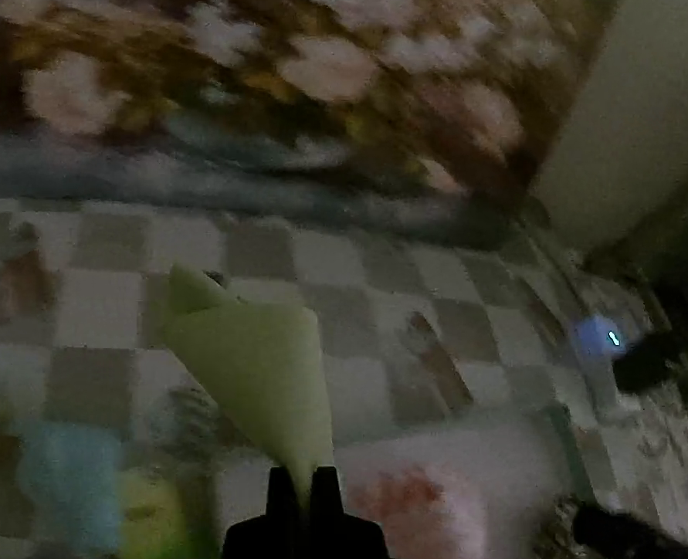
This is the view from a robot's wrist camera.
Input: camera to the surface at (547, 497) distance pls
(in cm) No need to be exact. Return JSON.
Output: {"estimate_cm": 33}
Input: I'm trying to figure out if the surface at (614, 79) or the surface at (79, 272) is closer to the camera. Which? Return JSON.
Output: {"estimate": "surface at (79, 272)"}
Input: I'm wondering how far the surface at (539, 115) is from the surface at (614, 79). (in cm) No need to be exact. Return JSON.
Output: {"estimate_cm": 16}
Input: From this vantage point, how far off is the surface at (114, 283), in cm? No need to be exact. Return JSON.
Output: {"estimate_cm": 32}
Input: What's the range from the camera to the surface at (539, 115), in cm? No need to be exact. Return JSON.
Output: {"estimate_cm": 41}
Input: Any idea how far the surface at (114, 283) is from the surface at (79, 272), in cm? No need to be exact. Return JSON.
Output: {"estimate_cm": 3}
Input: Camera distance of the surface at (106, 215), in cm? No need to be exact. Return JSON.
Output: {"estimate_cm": 36}
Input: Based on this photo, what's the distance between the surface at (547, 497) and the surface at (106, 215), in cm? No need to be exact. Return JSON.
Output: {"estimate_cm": 43}
